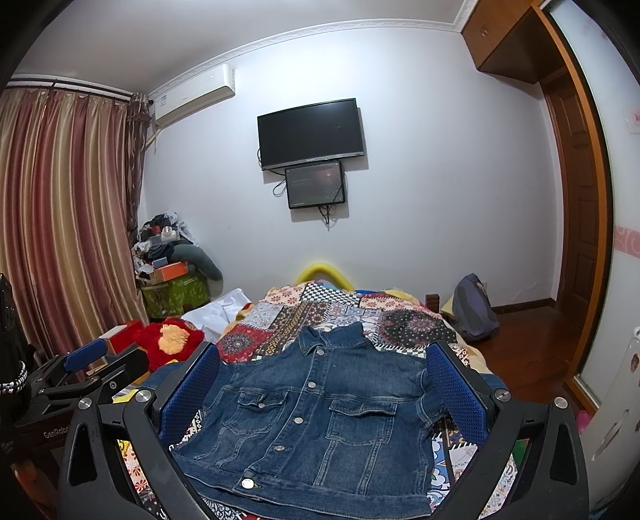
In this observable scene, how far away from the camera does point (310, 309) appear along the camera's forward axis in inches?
37.22

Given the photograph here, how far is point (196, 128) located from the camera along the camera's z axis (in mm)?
1721

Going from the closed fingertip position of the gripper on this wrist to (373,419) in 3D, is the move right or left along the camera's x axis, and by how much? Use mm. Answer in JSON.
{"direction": "right", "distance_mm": 97}

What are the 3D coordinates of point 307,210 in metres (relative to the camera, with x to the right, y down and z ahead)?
(-0.117, -0.434, 1.761)

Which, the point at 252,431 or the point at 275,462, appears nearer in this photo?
the point at 275,462

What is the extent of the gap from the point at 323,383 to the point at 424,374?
0.746ft

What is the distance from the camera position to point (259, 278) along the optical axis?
1971 millimetres

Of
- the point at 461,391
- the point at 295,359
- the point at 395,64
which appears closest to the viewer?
the point at 461,391

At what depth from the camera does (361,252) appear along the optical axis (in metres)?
1.771

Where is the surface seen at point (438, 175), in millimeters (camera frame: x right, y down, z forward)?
(816, -667, 1515)

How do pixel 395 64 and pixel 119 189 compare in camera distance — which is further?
pixel 119 189

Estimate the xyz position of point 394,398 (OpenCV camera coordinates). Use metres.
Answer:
(0.150, 0.269, 0.451)

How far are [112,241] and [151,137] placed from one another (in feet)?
3.826

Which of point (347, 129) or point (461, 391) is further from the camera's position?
point (347, 129)

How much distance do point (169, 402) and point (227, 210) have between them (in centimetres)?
201.3

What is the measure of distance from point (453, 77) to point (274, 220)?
186.2cm

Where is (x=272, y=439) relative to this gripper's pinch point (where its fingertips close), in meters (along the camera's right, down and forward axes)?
(-0.090, 0.259, 0.219)

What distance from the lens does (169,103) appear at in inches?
60.60

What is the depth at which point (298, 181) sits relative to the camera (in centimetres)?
164.3

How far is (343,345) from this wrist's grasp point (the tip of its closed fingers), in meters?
0.515

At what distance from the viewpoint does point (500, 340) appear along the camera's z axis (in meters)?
1.345

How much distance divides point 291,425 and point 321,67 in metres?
2.131

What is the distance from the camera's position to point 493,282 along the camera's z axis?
5.337 feet

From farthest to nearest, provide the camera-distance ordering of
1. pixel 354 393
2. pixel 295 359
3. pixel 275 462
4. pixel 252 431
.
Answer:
1. pixel 295 359
2. pixel 354 393
3. pixel 252 431
4. pixel 275 462

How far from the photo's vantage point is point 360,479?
238 millimetres

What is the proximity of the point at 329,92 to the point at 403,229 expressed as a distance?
117.7 cm

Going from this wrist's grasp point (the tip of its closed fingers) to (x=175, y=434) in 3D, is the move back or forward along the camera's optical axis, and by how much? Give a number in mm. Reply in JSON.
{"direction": "back", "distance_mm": 67}
